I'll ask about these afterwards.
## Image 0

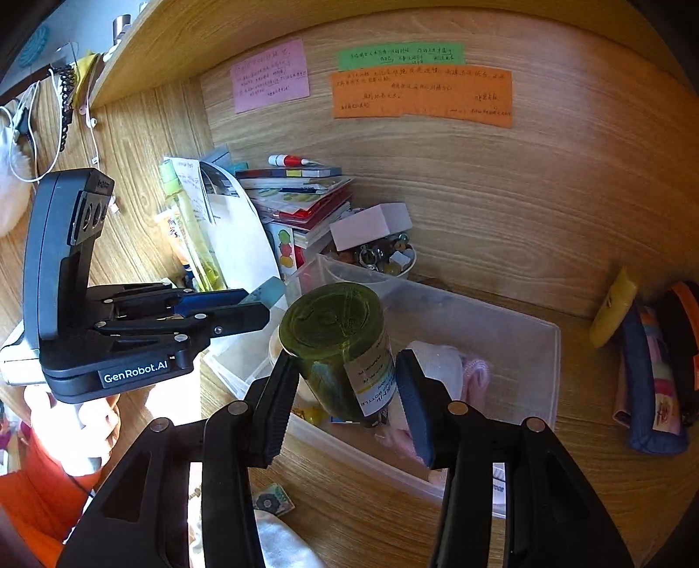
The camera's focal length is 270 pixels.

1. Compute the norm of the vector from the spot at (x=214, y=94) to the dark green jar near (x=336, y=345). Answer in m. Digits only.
0.473
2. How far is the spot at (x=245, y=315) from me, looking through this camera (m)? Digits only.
0.160
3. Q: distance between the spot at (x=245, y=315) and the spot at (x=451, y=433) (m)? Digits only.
0.134
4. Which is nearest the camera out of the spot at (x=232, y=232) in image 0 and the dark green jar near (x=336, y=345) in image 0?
dark green jar near (x=336, y=345) in image 0
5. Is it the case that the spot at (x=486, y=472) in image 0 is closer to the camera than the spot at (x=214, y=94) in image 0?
Yes.
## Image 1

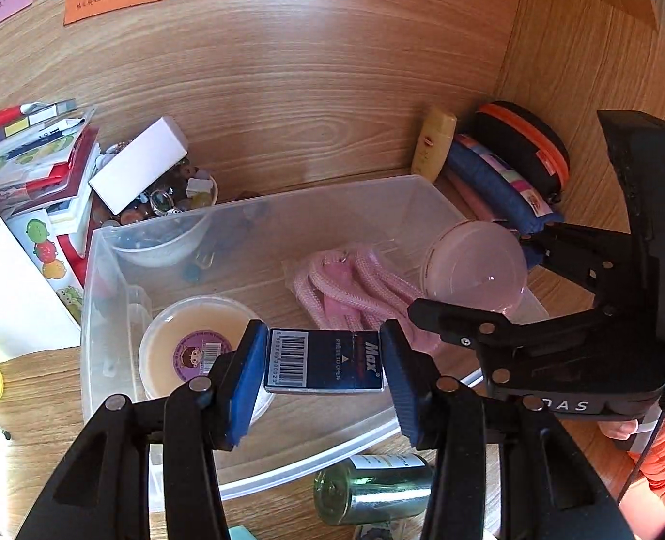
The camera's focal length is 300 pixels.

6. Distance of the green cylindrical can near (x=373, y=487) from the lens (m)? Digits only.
0.112
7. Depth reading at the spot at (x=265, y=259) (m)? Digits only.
0.234
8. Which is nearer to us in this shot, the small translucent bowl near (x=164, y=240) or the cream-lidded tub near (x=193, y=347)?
cream-lidded tub
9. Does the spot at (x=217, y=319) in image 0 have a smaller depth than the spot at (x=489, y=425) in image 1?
No.
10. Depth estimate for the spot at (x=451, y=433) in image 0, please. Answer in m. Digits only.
0.068
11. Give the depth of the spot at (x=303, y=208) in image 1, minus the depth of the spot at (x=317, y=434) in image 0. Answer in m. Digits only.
0.062
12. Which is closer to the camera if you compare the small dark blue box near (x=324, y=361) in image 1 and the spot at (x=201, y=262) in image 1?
small dark blue box near (x=324, y=361) in image 1
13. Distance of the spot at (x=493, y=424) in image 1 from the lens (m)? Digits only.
0.063
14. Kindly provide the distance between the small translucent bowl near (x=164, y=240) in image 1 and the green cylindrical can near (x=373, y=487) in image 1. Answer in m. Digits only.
0.193
